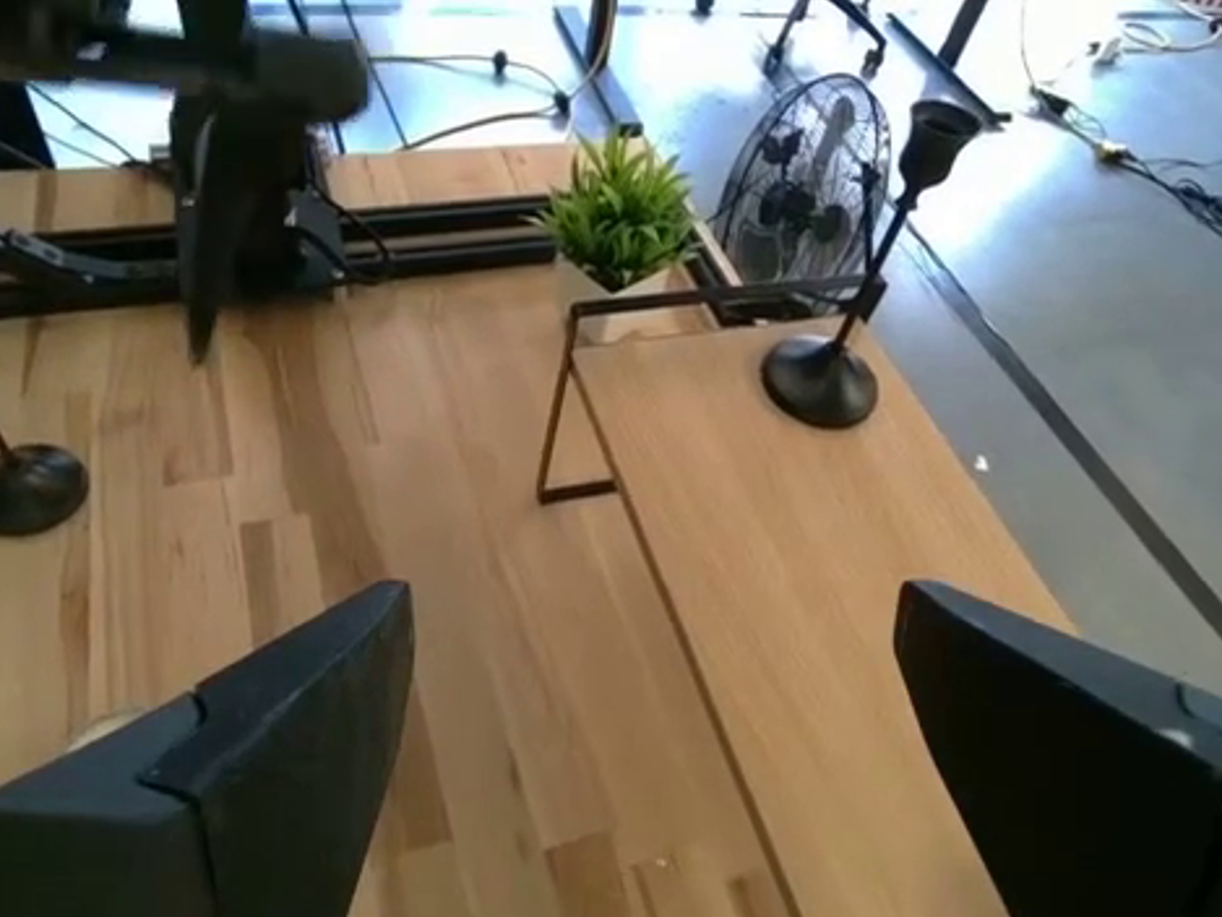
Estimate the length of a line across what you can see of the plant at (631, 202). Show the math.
Actual size ≈ 10.4 cm
Edges: (592, 274), (655, 160)
Apparent size = √((655 - 592)² + (274 - 160)²) = 130 px
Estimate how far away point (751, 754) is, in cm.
35.5
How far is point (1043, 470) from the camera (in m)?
1.918
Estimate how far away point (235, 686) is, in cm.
7.5
